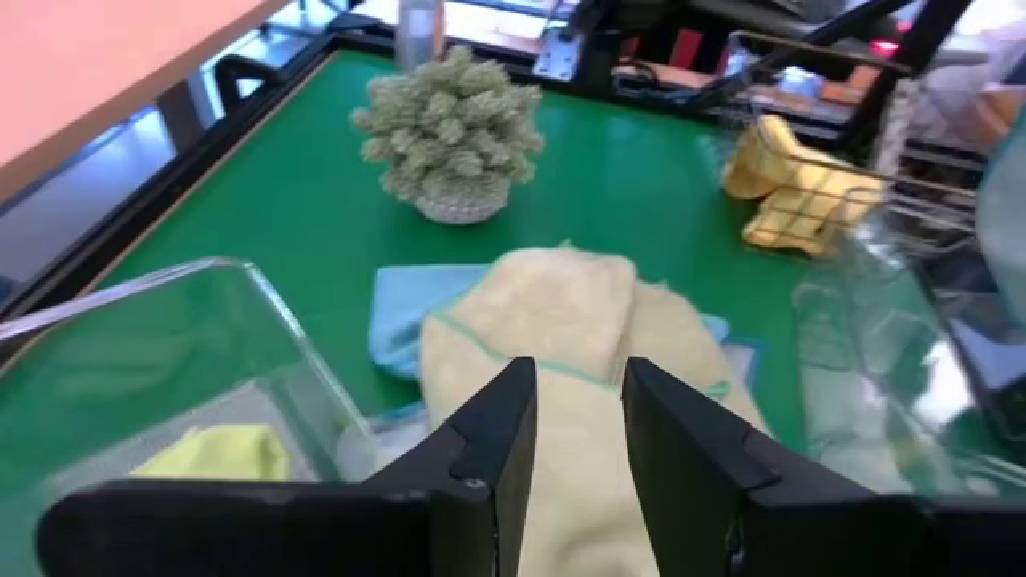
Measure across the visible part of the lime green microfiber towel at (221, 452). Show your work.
Physical size ≈ 6.3 cm
Endpoints: (159, 452), (286, 452)
Apparent size = 286 − 159 = 127 px
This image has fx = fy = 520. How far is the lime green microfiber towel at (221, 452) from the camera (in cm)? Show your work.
Depth = focal length × physical size ÷ apparent size = 520 × 6.3 ÷ 127 = 25.8 cm
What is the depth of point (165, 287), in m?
0.280
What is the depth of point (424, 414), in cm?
32.9
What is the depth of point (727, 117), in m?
0.694
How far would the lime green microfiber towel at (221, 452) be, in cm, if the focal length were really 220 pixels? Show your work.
Depth = focal length × physical size ÷ apparent size = 220 × 6.3 ÷ 127 = 10.9 cm
